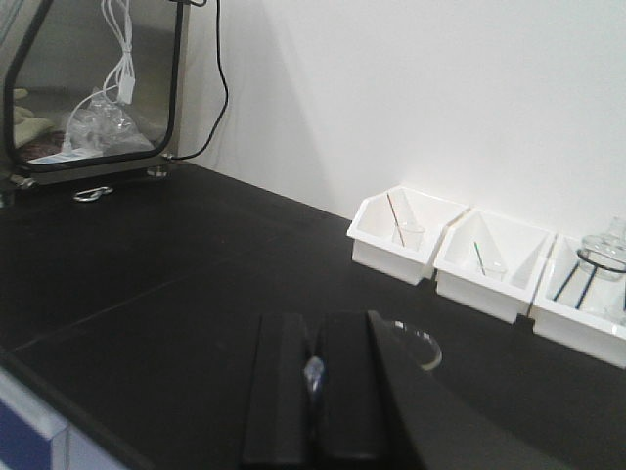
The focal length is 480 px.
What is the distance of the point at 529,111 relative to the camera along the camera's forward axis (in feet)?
2.915

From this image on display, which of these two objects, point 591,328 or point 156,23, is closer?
point 591,328

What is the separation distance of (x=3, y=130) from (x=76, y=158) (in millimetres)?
178

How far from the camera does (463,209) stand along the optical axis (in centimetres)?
95.8

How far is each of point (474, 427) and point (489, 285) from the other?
731 mm

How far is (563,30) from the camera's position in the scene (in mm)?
837

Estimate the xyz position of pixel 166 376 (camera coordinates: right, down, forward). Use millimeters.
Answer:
(-158, 172, 527)

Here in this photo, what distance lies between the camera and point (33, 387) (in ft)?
1.628

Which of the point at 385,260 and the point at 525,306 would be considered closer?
the point at 525,306

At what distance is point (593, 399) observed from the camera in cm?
61.8

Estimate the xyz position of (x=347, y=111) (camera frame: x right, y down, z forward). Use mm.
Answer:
(78, -238, 1070)

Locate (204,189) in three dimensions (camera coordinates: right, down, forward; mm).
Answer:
(-255, -69, 1146)

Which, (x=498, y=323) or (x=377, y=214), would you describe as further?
(x=377, y=214)

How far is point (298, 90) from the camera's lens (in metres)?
1.121

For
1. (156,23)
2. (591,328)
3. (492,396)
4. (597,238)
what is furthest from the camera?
(156,23)

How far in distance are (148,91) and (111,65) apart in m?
0.098

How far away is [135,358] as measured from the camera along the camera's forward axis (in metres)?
0.546

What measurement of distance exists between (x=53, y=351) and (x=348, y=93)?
76.5cm

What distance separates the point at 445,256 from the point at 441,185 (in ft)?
0.778

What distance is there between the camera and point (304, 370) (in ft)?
0.315

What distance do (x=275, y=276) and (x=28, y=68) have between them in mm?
576

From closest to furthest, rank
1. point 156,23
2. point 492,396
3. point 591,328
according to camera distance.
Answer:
point 492,396 < point 591,328 < point 156,23

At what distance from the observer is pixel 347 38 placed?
40.81 inches
